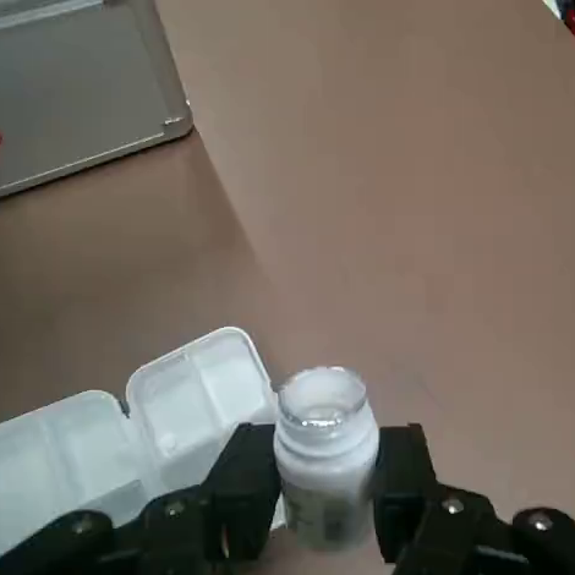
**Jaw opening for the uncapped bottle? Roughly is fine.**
26 millimetres

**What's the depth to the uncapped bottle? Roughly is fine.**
115 millimetres

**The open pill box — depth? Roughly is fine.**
257 millimetres

